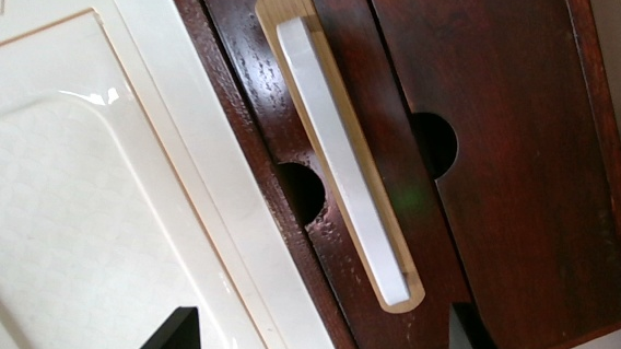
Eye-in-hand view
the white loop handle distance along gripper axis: 5.5cm.
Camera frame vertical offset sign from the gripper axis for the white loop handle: Up.
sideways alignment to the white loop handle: Right: 0.6cm.
